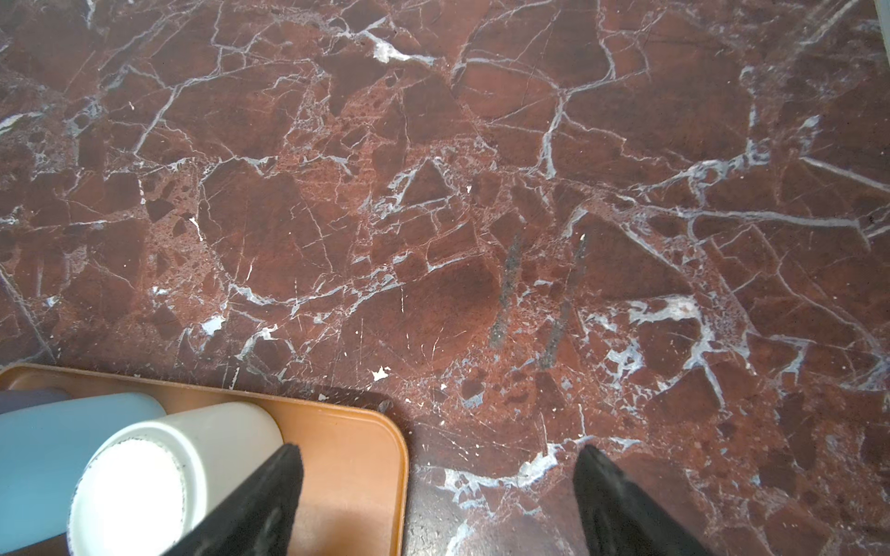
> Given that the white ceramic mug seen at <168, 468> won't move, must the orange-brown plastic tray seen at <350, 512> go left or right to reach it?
left
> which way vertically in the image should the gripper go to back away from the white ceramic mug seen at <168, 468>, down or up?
up
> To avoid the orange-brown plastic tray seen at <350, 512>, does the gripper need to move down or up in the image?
up
